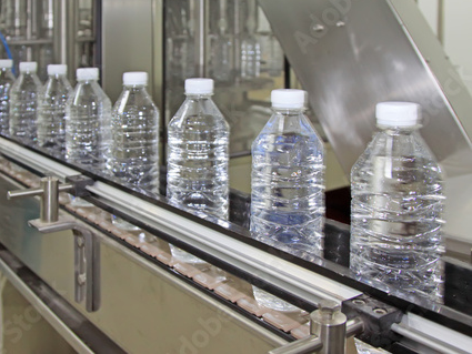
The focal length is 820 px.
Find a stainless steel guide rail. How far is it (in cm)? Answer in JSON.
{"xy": [227, 249], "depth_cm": 67.2}
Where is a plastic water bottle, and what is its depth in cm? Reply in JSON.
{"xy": [288, 182], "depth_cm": 76.4}
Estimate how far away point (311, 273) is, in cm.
60.8
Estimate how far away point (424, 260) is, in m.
0.658
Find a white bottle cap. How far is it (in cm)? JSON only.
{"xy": [398, 113], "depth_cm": 61.9}
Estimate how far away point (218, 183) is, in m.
0.860
